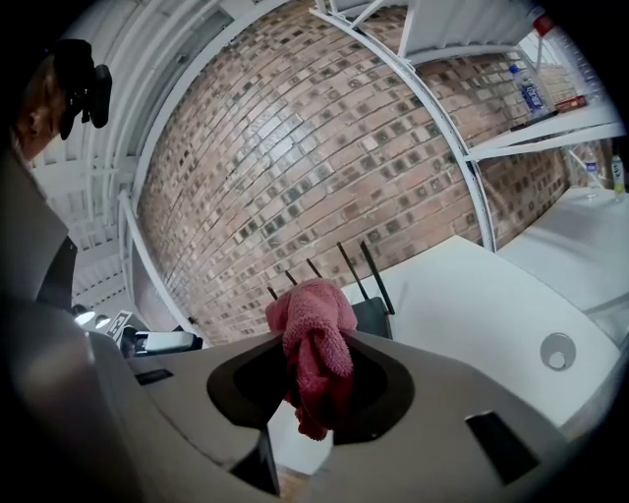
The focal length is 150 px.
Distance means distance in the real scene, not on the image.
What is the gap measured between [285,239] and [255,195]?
0.249 m

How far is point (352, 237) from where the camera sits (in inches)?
22.83

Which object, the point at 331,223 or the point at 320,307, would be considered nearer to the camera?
the point at 320,307

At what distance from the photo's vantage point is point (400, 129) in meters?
0.402

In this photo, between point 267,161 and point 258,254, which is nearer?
point 267,161

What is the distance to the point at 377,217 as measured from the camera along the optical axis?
1.739 feet

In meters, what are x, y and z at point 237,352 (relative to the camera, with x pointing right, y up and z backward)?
(-0.039, -0.052, -0.062)

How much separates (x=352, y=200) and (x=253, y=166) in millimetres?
469

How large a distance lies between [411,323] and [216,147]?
3.566 ft

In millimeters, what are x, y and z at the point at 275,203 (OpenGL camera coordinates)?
(-169, 207, -621)

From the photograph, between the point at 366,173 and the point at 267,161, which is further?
the point at 267,161

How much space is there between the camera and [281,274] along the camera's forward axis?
2.403ft

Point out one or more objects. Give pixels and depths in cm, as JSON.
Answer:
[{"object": "cloth", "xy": [314, 334], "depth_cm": 7.9}, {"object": "router", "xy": [373, 314], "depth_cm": 34.0}]

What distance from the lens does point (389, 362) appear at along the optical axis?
0.054m

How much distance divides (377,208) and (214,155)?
2.805ft

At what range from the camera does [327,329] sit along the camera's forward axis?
78 millimetres

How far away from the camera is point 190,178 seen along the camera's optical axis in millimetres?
716

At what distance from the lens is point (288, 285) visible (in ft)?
2.434
